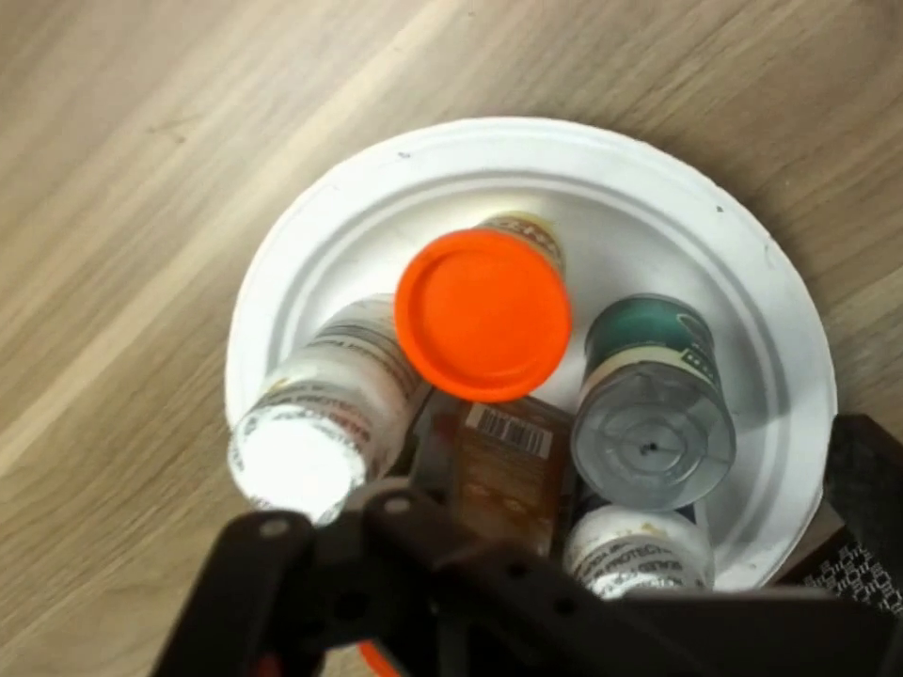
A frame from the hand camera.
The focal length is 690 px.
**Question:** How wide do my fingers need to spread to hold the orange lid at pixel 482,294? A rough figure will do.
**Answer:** My estimate is 5 cm.

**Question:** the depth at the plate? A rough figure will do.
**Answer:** It's 22 cm away.

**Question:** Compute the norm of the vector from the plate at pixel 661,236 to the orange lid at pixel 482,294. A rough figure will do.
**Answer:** Somewhere around 6 cm.

